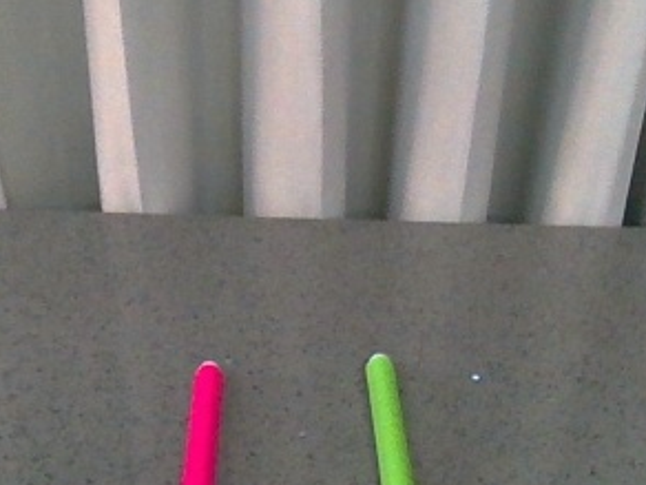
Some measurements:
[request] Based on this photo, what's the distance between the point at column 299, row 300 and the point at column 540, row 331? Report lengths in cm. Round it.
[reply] approx. 15 cm
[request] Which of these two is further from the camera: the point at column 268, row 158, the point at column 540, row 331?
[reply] the point at column 268, row 158
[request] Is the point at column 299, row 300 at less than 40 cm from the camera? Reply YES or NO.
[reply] NO
